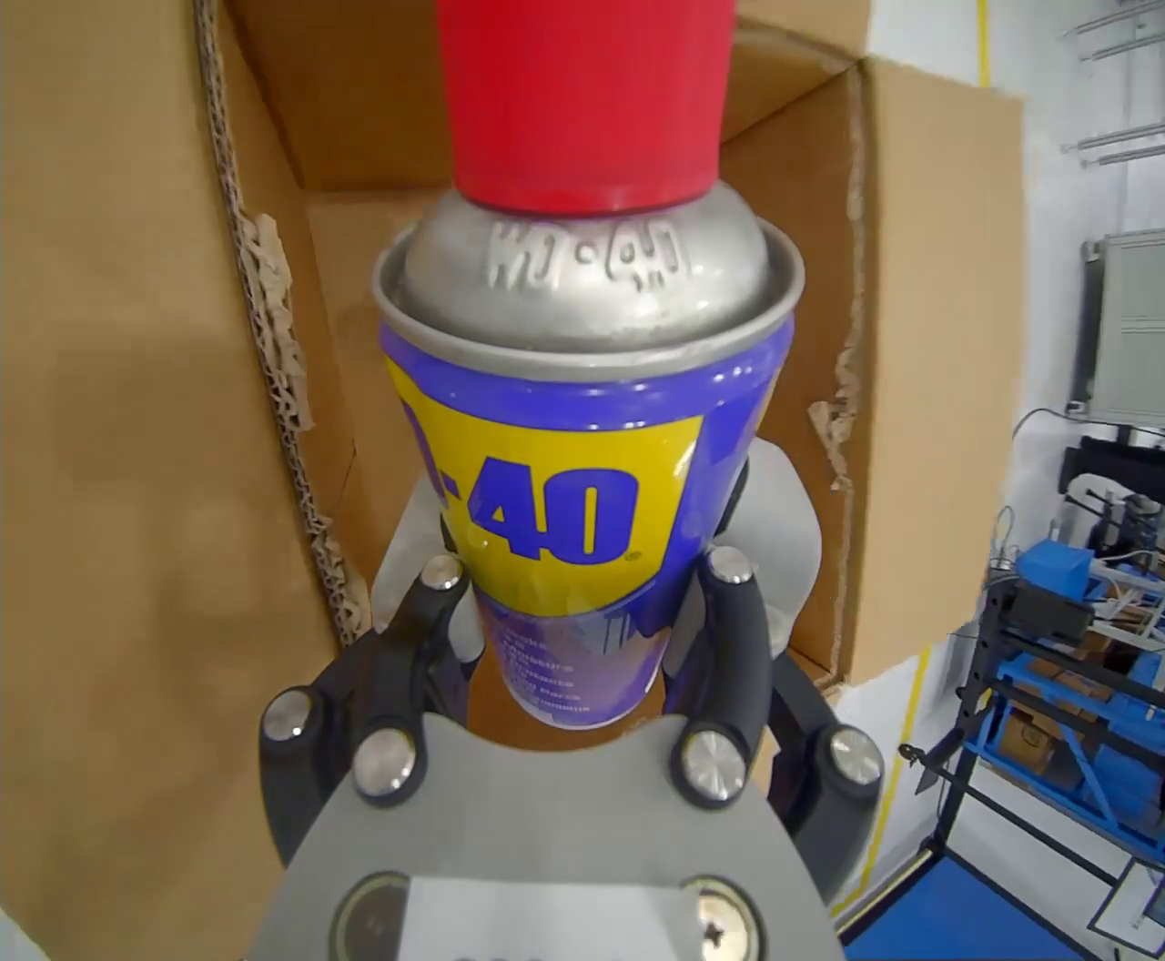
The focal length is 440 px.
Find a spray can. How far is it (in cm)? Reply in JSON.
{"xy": [588, 325], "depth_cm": 5.4}
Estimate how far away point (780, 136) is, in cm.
19.7
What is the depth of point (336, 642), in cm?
13.0
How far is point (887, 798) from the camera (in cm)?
212.0
